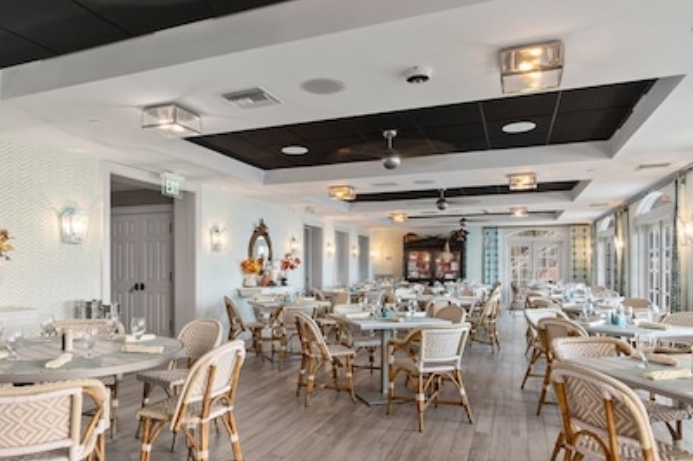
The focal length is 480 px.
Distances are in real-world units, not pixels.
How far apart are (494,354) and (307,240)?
6339 millimetres

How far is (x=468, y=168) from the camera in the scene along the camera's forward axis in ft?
22.7

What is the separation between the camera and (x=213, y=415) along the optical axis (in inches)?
110

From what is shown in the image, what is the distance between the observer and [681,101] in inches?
162

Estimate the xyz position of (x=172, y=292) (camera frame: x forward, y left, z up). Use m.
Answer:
(7.69, 2.86, -1.02)

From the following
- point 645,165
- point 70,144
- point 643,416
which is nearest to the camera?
point 643,416

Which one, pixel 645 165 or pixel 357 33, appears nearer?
pixel 357 33

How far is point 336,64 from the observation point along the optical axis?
3.30 m

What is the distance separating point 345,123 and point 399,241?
12250mm

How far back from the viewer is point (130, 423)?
4035mm

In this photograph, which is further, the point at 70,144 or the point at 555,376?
the point at 70,144

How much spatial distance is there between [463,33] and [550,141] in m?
3.95

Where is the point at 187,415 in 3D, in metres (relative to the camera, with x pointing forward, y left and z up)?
(2.78, 0.96, -1.11)

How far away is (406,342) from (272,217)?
19.9 ft

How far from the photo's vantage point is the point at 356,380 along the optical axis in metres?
5.83

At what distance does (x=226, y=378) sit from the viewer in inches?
114

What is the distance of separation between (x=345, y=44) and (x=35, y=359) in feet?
8.52

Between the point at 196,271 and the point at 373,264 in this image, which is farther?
the point at 373,264

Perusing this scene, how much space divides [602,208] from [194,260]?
9088 millimetres

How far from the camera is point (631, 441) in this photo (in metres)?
2.24

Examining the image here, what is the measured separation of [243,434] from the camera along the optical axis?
12.6 ft

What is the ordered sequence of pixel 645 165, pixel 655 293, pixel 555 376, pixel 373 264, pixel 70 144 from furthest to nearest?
pixel 373 264 > pixel 655 293 > pixel 645 165 > pixel 70 144 > pixel 555 376

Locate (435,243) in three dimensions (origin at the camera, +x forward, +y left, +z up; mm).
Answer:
(16698, -3017, -502)
